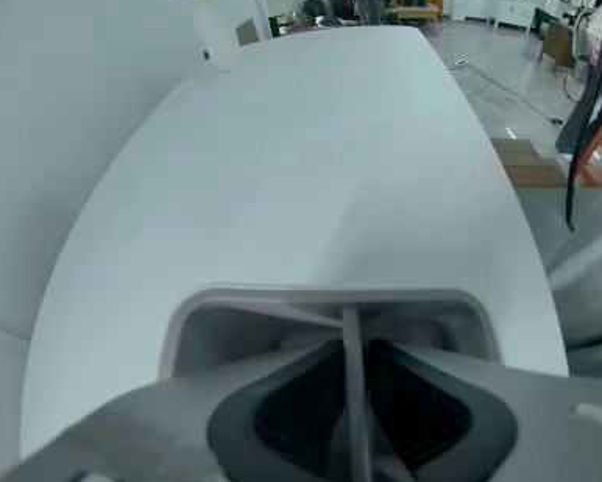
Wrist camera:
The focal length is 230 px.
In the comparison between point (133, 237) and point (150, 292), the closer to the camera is point (150, 292).
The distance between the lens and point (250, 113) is 348 millimetres.
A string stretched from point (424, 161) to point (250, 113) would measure 279 millimetres.
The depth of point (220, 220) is 248 millimetres.
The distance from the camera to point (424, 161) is 209 millimetres.
